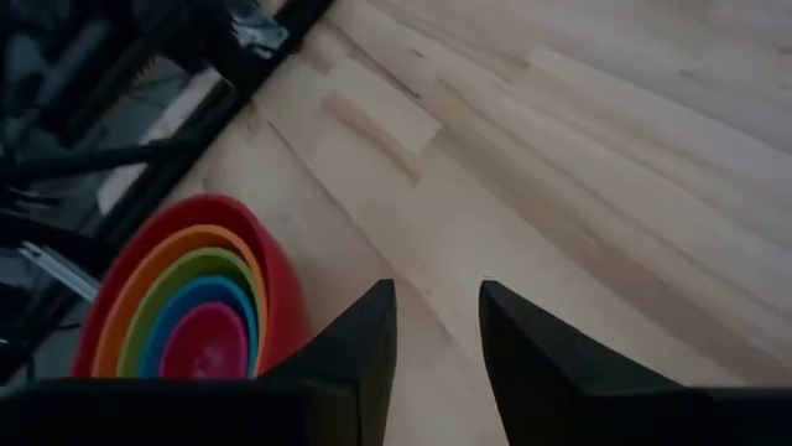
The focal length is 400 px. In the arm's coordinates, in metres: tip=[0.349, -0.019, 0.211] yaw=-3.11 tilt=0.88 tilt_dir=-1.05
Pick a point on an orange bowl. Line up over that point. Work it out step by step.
Orange bowl: pixel (202, 236)
Where the gripper would land: (564, 353)
Offset right in the image: about -0.302 m
Offset up in the image: about 0.112 m
Image right, in the arm's axes = (cos(yaw), sin(yaw)) = (cos(-3.11), sin(-3.11)) = (-1.000, -0.032)
Image up, in the arm's axes = (-sin(yaw), cos(yaw)) = (0.032, -1.000)
Move = offset right * image right + offset up * image up = -0.302 * (-1.000, -0.032) + 0.112 * (0.032, -1.000) = (0.306, -0.102) m
New position = tip + move = (0.349, -0.019) + (0.306, -0.102) = (0.655, -0.121) m
Length of the move = sqrt(0.306^2 + (-0.102)^2) = 0.323 m
Lined up to begin with (within 0.02 m)? 0.323 >= 0.02, so no
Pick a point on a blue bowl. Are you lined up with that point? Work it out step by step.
Blue bowl: pixel (210, 289)
Where the gripper would land: (564, 353)
Offset right in the image: about -0.304 m
Offset up in the image: about 0.064 m
Image right, in the arm's axes = (cos(yaw), sin(yaw)) = (cos(-3.11), sin(-3.11)) = (-1.000, -0.032)
Image up, in the arm's axes = (-sin(yaw), cos(yaw)) = (0.032, -1.000)
Move = offset right * image right + offset up * image up = -0.304 * (-1.000, -0.032) + 0.064 * (0.032, -1.000) = (0.306, -0.054) m
New position = tip + move = (0.349, -0.019) + (0.306, -0.054) = (0.655, -0.073) m
Length of the move = sqrt(0.306^2 + (-0.054)^2) = 0.311 m
Lined up (within 0.02 m)? 0.311 >= 0.02, so no
